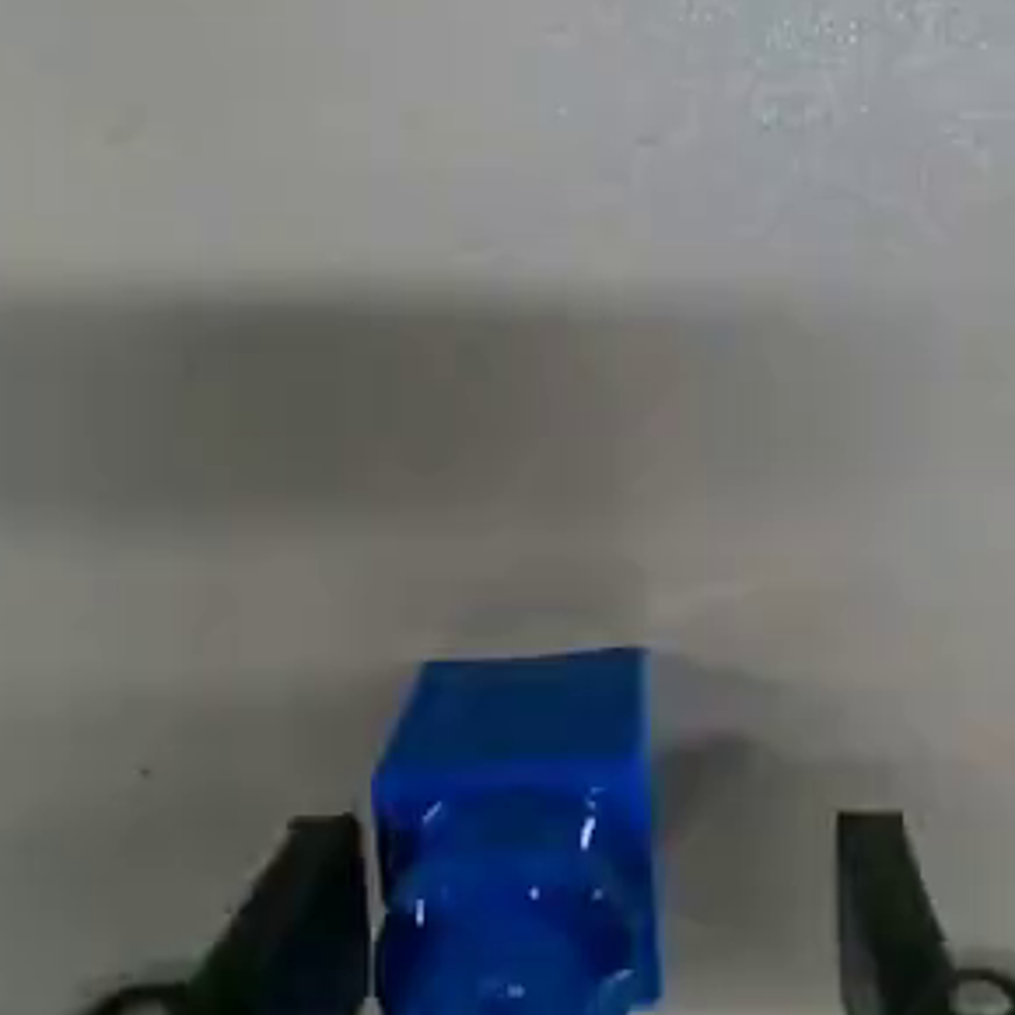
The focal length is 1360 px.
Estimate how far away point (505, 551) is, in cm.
18.0
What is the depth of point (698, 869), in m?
0.19
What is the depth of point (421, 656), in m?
0.18
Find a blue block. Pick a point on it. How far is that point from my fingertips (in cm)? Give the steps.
Where the fingertips would meet: pixel (609, 862), depth ≈ 15.6 cm
Blue block: pixel (512, 873), depth ≈ 13.2 cm
Forward = object depth − fingertip depth = 13.2 − 15.6 = -2.4 cm
Right of the fingertips ≈ -0.8 cm
Down from the fingertips ≈ -0.7 cm
Total distance = √(forward² + right² + down²) = √((-2.4)² + (-0.8)² + (-0.7)²) = 2.6 cm
